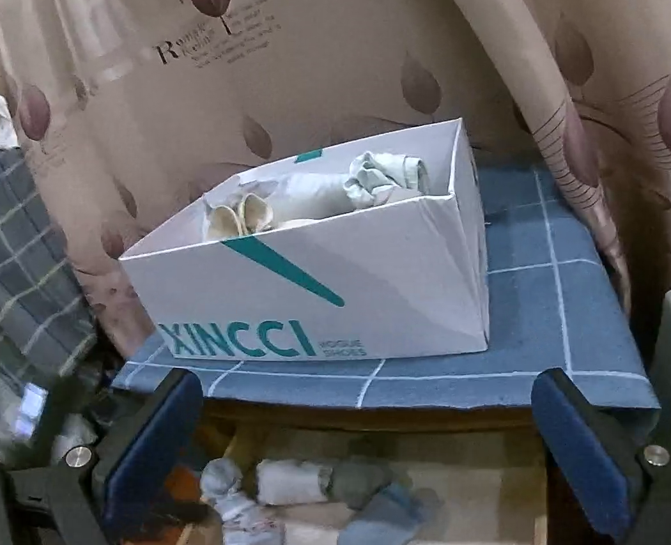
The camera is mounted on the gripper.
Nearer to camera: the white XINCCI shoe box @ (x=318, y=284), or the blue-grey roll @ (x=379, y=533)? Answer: Of the white XINCCI shoe box @ (x=318, y=284) and the blue-grey roll @ (x=379, y=533), the camera is closer to the white XINCCI shoe box.
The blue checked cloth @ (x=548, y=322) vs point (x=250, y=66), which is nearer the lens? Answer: Between point (x=250, y=66) and the blue checked cloth @ (x=548, y=322), the nearer to the camera turns out to be the blue checked cloth @ (x=548, y=322).
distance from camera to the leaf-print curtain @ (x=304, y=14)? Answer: The depth at the leaf-print curtain @ (x=304, y=14) is 460 millimetres.
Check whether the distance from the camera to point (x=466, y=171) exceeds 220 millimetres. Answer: Yes.
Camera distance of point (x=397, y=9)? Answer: The distance between the lens and point (x=397, y=9) is 414 millimetres.
